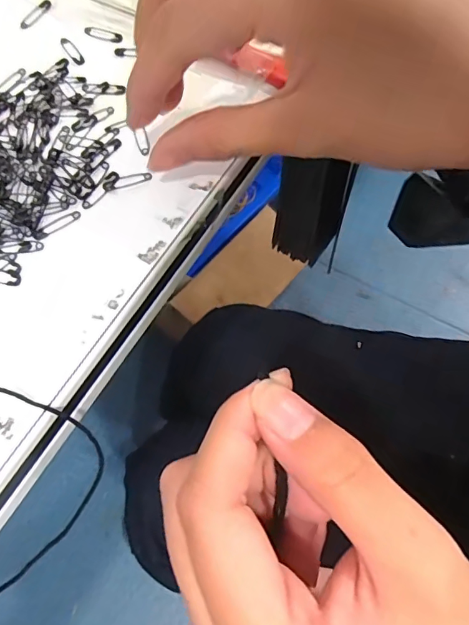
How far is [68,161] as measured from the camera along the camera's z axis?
188 millimetres

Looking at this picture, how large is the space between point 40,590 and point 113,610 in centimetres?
12.7

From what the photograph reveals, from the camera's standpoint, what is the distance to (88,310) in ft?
0.538

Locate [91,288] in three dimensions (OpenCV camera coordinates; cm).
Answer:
(-5.0, -0.8, 16.8)

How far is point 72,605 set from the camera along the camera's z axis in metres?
0.801

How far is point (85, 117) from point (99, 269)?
72 millimetres

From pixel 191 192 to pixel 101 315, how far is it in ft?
0.191

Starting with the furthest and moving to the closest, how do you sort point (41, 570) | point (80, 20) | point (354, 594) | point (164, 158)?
point (41, 570) > point (80, 20) > point (164, 158) > point (354, 594)

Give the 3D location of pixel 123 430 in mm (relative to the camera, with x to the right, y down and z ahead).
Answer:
(-213, 227, 920)

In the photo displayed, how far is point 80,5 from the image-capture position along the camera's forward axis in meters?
0.222

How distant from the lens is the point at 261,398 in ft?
0.409

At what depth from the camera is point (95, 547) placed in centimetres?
83.6

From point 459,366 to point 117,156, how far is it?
1.285 feet

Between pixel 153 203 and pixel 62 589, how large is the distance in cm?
84.4

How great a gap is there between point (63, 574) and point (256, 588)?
33.63 inches

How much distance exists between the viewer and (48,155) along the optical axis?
0.189m

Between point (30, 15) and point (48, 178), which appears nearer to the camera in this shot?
point (48, 178)

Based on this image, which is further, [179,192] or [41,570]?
[41,570]

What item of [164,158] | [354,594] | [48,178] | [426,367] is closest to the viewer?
[354,594]

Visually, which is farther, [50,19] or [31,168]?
[50,19]

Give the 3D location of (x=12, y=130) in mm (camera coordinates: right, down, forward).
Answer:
(-91, -75, 196)

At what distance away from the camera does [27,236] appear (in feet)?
0.577

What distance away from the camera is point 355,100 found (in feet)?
0.431
